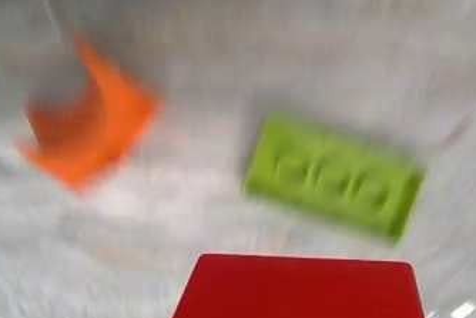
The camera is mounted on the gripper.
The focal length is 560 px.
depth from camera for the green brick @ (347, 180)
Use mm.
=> That's 209 millimeters.
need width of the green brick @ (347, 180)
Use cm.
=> My estimate is 3 centimeters.
